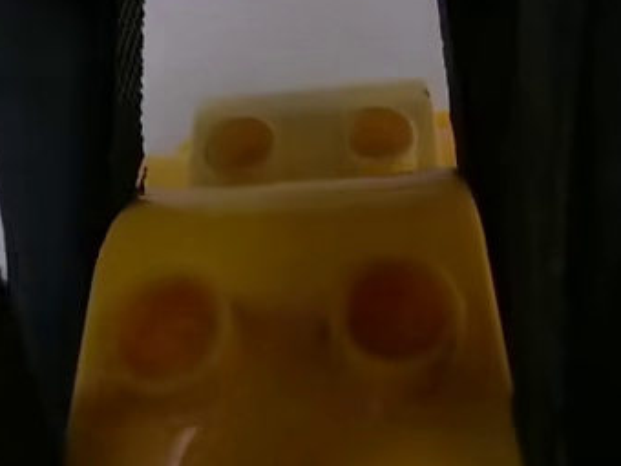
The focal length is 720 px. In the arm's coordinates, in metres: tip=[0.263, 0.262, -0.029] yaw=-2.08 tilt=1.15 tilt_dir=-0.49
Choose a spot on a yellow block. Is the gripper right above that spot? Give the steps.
Yellow block: pixel (284, 437)
Spot straight below the gripper: (347, 435)
Error right in the image ~ -0.002 m
Error up in the image ~ -0.015 m
Image right, in the arm's axes = (cos(yaw), sin(yaw)) = (cos(-2.08), sin(-2.08)) = (-0.487, -0.873)
Image up, in the arm's axes = (-sin(yaw), cos(yaw)) = (0.873, -0.487)
Move = error right * image right + error up * image up = -0.002 * (-0.487, -0.873) + (-0.015) * (0.873, -0.487) = (-0.012, 0.009) m
Target = tip + move = (0.263, 0.262) + (-0.012, 0.009) = (0.251, 0.271) m
Length of the move = sqrt((-0.012)**2 + 0.009**2) = 0.015 m
Lined up (within 0.02 m)? 0.015 < 0.02, so yes
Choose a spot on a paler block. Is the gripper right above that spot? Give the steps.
Paler block: pixel (309, 132)
Spot straight below the gripper: (347, 435)
Error right in the image ~ -0.002 m
Error up in the image ~ 0.023 m
Image right, in the arm's axes = (cos(yaw), sin(yaw)) = (cos(-2.08), sin(-2.08)) = (-0.487, -0.873)
Image up, in the arm's axes = (-sin(yaw), cos(yaw)) = (0.873, -0.487)
Move = error right * image right + error up * image up = -0.002 * (-0.487, -0.873) + 0.023 * (0.873, -0.487) = (0.021, -0.009) m
Target = tip + move = (0.263, 0.262) + (0.021, -0.009) = (0.284, 0.253) m
Length of the move = sqrt(0.021**2 + (-0.009)**2) = 0.023 m
Lined up (within 0.02 m)? 0.023 >= 0.02, so no
